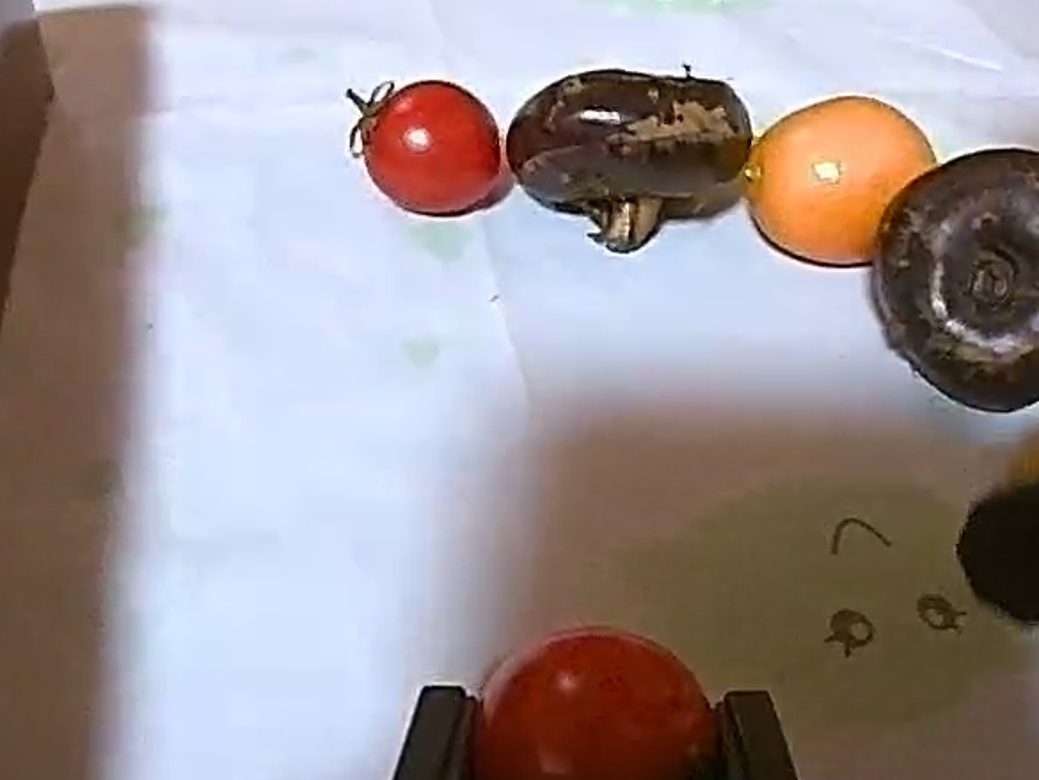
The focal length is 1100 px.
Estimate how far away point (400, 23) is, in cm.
28.0
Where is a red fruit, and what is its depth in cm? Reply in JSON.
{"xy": [592, 761], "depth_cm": 10.5}
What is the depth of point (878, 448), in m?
0.183
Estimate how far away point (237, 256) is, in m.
0.208
